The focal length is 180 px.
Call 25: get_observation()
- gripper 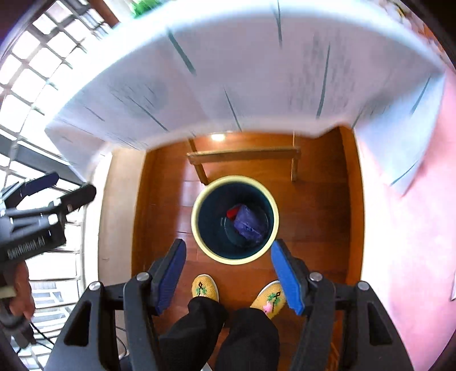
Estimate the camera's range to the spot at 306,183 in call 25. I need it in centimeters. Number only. 65.8
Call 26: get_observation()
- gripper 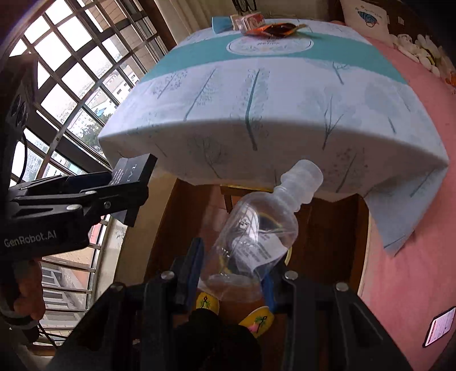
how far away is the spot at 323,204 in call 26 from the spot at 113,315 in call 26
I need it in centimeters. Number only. 84.6
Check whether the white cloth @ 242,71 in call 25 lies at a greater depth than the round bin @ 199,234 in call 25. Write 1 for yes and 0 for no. 0
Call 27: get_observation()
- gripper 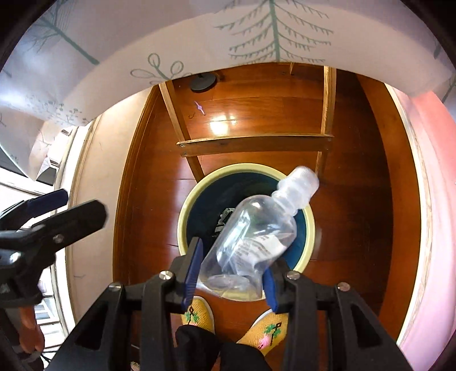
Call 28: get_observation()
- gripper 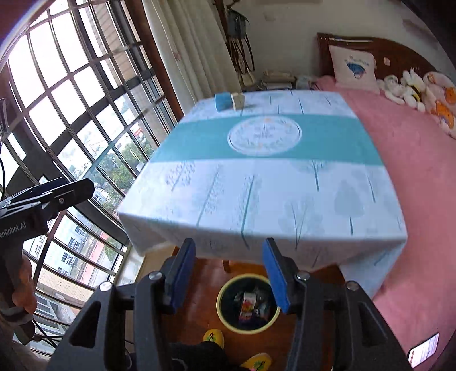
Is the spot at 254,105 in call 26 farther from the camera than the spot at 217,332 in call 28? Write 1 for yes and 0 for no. 0
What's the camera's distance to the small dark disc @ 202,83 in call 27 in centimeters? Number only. 70.7
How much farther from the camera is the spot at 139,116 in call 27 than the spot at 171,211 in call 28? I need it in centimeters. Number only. 30.9
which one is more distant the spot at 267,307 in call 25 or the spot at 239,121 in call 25 spot at 267,307 in call 25
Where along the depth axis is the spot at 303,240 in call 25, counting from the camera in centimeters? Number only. 62.1
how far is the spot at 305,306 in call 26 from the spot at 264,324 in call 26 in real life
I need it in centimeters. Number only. 70.5
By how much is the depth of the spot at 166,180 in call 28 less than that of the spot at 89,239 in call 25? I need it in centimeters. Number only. 9.4
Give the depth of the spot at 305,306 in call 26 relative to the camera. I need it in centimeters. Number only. 5.4
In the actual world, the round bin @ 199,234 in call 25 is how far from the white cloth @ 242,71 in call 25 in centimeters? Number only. 42.9
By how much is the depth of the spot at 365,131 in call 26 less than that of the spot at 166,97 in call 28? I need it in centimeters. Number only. 72.7
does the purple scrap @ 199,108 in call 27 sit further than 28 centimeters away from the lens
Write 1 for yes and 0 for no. 1
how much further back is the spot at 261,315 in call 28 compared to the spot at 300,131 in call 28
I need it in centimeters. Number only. 17.9
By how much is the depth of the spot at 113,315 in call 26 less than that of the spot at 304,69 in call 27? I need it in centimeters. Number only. 55.7
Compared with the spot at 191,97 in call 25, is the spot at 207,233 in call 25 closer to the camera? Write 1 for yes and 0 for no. 0
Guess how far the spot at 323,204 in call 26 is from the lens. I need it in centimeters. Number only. 73.4
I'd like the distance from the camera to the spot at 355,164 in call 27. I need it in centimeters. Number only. 46.6
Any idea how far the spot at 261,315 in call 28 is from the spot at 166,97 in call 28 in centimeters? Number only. 121.8
